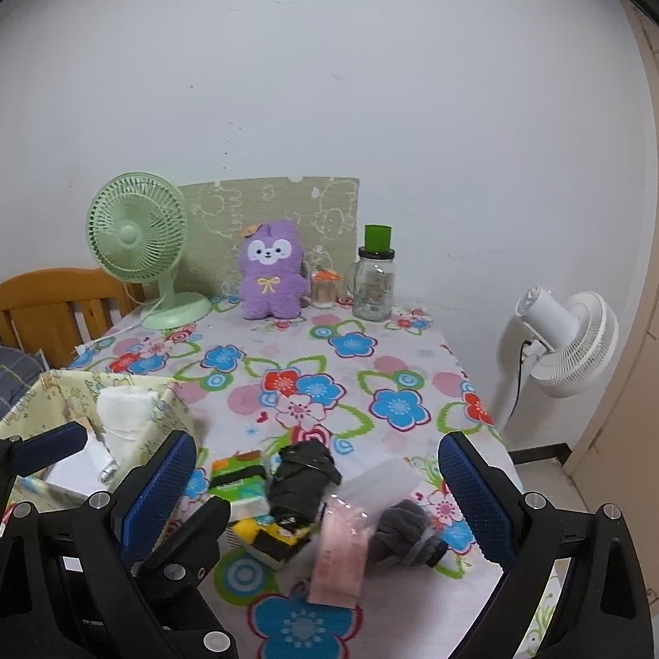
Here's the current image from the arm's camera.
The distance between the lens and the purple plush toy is 23.8 inches.
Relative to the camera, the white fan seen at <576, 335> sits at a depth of 21.4 inches.
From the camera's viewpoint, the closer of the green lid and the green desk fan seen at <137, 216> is the green desk fan.
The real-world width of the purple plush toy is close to 4.9 inches.
